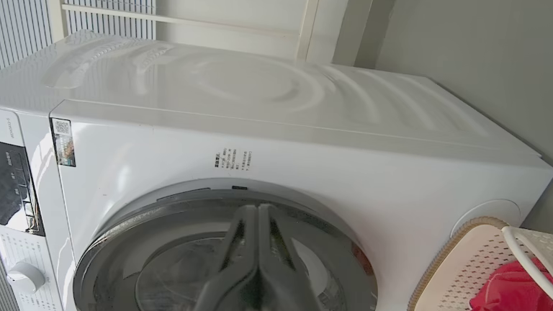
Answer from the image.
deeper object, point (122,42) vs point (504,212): point (122,42)
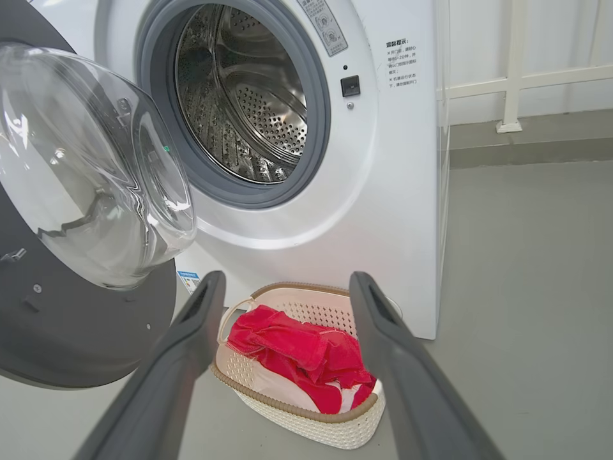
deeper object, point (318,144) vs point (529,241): point (529,241)
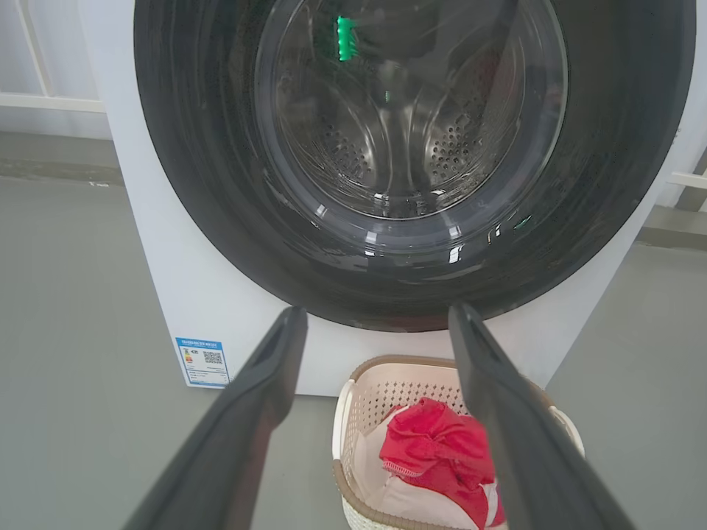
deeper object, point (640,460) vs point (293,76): point (640,460)
